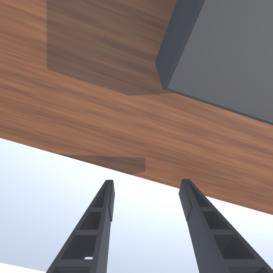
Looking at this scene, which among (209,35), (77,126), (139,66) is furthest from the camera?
(77,126)

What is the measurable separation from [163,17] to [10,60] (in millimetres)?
81

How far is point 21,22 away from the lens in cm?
7.2

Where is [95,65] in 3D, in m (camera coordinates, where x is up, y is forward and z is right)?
(0.037, 0.082, -0.022)

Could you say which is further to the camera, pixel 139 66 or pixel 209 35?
pixel 139 66

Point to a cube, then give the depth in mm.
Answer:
(242, 58), 38 mm

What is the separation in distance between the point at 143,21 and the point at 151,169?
0.092 m

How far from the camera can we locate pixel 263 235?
6.181 ft

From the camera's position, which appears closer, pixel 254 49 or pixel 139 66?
pixel 254 49

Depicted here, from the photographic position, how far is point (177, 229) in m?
1.918

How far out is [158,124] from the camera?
0.326 ft

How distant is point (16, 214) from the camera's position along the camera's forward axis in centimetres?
194.2

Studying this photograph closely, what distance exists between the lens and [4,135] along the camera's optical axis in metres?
0.109

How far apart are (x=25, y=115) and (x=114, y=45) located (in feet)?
0.237

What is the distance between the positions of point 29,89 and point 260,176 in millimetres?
165

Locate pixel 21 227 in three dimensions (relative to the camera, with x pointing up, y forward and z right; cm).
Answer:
(-125.8, 212.9, -158.3)

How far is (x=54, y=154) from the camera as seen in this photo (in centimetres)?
134.6

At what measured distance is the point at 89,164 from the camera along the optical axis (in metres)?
1.392
